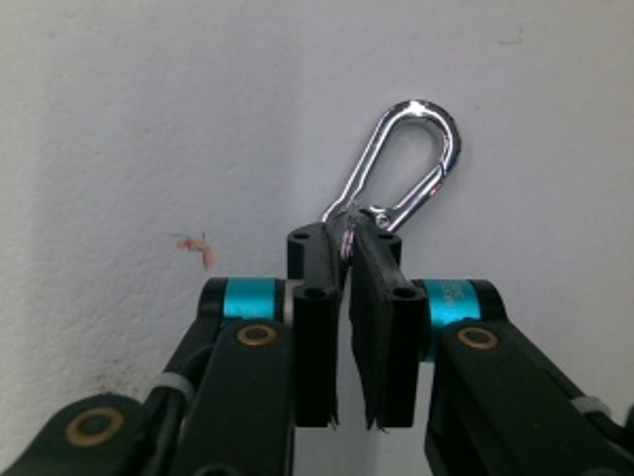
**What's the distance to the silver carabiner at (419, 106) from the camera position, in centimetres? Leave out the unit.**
12.6

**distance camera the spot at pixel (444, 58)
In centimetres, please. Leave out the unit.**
12.9

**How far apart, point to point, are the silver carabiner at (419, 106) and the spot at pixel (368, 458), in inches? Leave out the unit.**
3.8

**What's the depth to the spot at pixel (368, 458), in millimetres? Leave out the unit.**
127

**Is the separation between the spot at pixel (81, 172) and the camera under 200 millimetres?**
Yes

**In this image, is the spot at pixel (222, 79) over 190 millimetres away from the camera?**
No

